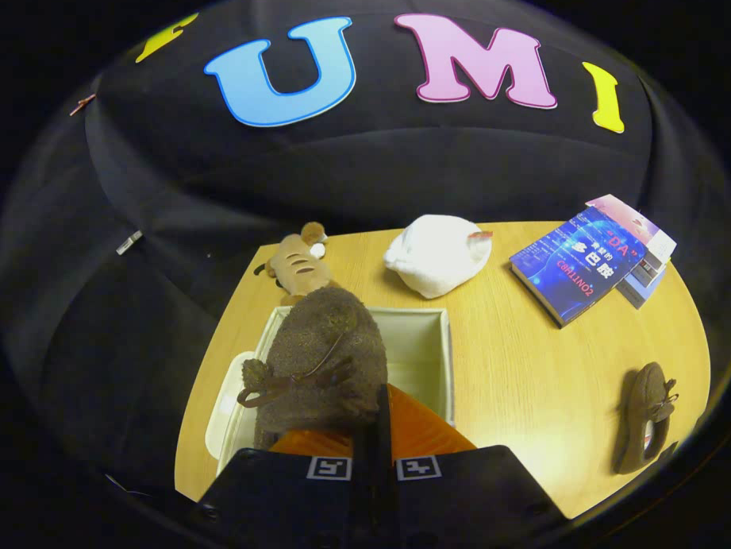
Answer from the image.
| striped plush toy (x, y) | column 294, row 264 |
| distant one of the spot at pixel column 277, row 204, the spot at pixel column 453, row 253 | The spot at pixel column 277, row 204 |
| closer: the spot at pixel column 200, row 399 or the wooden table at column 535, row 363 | The wooden table at column 535, row 363 |
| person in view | No |
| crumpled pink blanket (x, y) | No crumpled pink blanket in view |
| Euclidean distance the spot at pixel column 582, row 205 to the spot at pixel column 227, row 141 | 98.9 cm |
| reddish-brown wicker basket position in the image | Reddish-brown wicker basket not visible |
